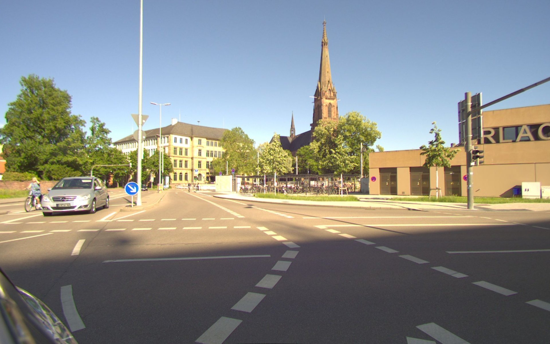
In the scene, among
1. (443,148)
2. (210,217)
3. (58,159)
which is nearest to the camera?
(210,217)

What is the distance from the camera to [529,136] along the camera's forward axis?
23914 millimetres

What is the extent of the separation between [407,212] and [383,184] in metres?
18.6

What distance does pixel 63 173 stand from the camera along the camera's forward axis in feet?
172

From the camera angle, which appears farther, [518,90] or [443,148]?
[443,148]

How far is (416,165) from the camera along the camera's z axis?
93.6 feet

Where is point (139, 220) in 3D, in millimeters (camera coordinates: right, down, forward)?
(-4474, 1652, 9781)

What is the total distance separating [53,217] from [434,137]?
23626 mm

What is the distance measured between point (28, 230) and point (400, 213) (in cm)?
1315

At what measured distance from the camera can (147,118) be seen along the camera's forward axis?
14.9 metres

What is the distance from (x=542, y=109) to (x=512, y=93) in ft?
50.5

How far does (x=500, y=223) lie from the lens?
9241 mm

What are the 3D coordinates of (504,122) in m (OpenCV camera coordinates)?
(20.14, -4.07, 24.65)

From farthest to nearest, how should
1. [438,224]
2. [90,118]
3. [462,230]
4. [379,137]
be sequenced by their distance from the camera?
[379,137] > [90,118] > [438,224] > [462,230]

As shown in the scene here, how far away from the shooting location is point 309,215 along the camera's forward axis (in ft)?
37.8

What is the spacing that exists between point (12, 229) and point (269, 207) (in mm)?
10588

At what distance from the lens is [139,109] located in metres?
14.5

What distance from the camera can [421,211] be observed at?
13.4 metres

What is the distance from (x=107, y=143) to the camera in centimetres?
6096

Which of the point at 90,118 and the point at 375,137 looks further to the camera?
the point at 375,137

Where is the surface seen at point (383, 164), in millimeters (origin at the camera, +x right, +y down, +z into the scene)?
(11975, -627, 30386)

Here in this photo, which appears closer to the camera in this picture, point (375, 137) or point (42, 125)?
point (42, 125)

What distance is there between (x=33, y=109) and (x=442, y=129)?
66.3 m
